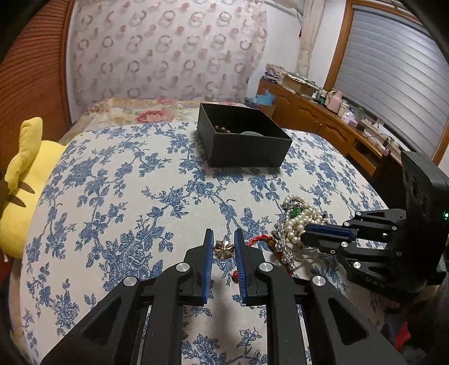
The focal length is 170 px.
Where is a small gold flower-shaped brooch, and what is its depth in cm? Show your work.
Pixel: (224, 248)
Edges: (223, 239), (224, 259)
Span in the image = √((224 − 223)² + (259 − 239)²) = 20 px
True span ≈ 1.5 cm
Depth = focal length × true span ÷ span in the image = 170 × 1.5 ÷ 20 = 12.8 cm
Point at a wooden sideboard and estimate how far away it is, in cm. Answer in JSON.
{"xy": [323, 123], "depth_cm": 127.7}
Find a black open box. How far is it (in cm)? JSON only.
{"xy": [243, 139], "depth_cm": 22.6}
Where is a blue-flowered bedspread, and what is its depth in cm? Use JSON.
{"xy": [118, 196], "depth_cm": 18.0}
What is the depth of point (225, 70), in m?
1.723
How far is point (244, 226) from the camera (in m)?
0.189
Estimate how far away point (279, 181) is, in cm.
26.1
